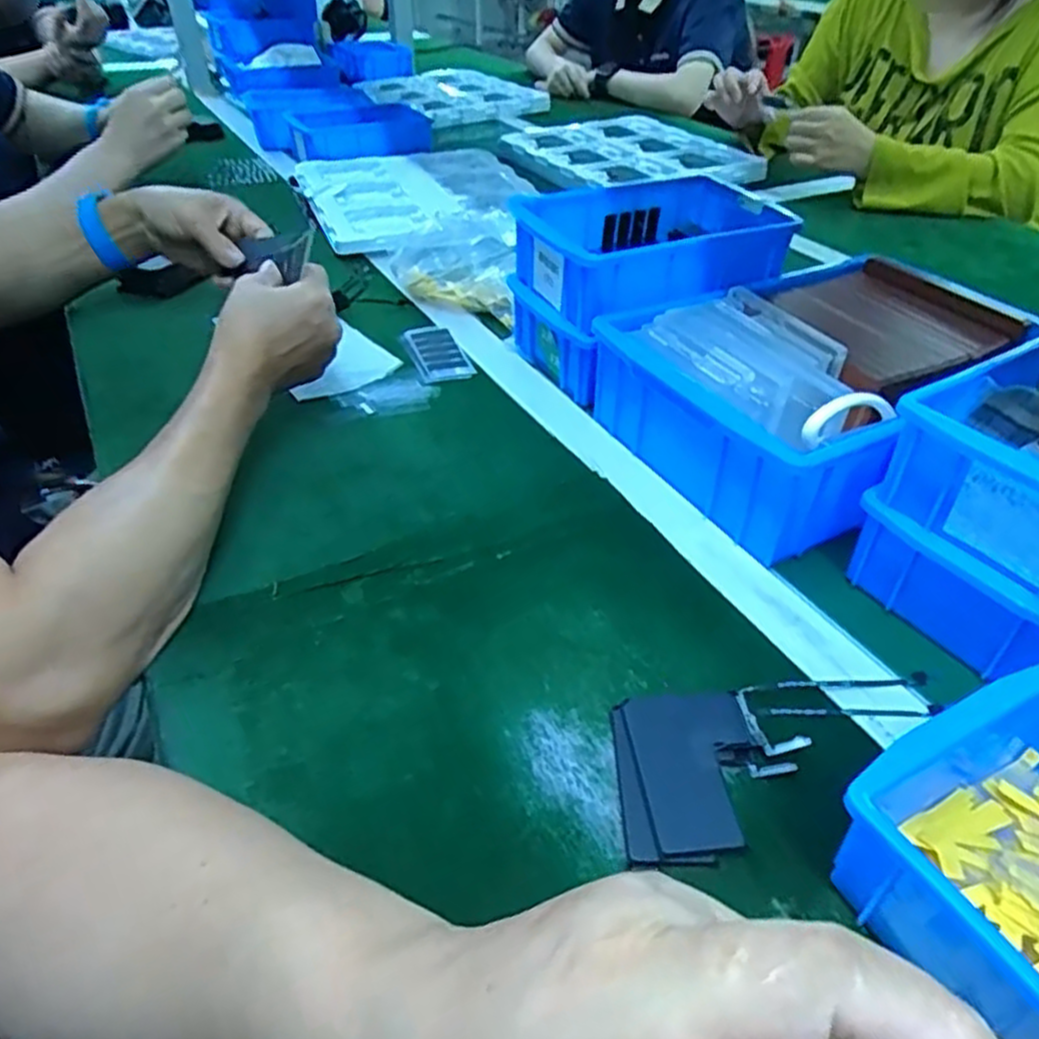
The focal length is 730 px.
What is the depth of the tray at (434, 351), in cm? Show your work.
Opposite edges: (402, 335), (475, 374)
Physical size ~ 7.2 cm
Size in pixels = sqrt((475 - 402)**2 + (374 - 335)**2) = 83 px
Depth = focal length * physical size / size in pixels = 730 * 7.2 / 83 = 63.3 cm
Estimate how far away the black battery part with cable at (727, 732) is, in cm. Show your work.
Opposite edges: (614, 751), (928, 715)
Physical size ~ 14.5 cm
Size in pixels = sqrt((928 - 614)**2 + (751 - 715)**2) = 316 px
Depth = focal length * physical size / size in pixels = 730 * 14.5 / 316 = 33.5 cm
